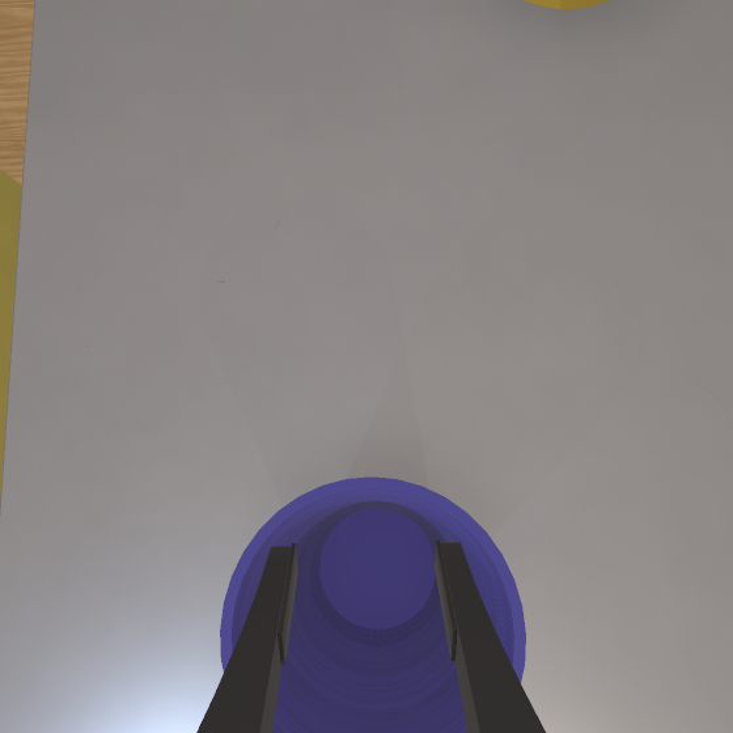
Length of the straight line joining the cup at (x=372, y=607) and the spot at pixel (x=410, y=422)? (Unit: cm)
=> 7.9 centimetres
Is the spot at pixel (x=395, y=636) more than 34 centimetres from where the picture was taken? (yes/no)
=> No
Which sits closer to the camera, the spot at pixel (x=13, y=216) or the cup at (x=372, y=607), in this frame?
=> The cup at (x=372, y=607)
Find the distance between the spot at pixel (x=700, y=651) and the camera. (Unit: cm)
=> 22.6 centimetres
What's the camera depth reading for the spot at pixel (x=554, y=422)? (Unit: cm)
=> 24.4 centimetres
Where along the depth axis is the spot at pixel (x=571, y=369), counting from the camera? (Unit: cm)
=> 24.8 centimetres
